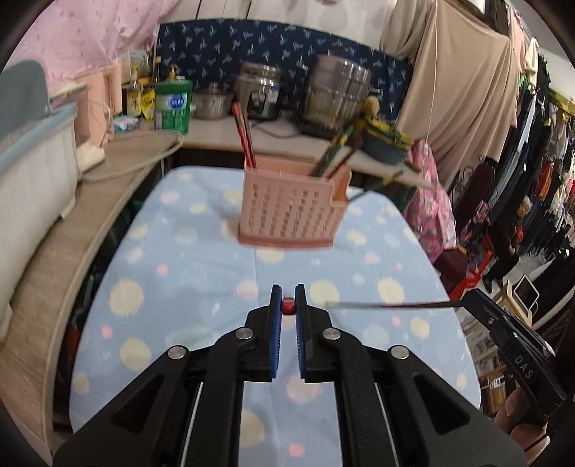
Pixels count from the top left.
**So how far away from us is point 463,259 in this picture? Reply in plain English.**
In camera coordinates, point 463,259 has a depth of 101.7 centimetres.

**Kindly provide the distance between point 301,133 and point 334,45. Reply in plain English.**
Going straight from point 301,133 to point 334,45 covers 59.9 centimetres.

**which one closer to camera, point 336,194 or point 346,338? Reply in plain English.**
Between point 336,194 and point 346,338, the one closer to the camera is point 346,338.

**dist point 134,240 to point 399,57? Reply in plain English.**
As the crow flies, point 134,240 to point 399,57 is 149.2 centimetres.

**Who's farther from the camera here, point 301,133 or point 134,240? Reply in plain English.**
Of the two, point 301,133 and point 134,240, the farther is point 301,133.

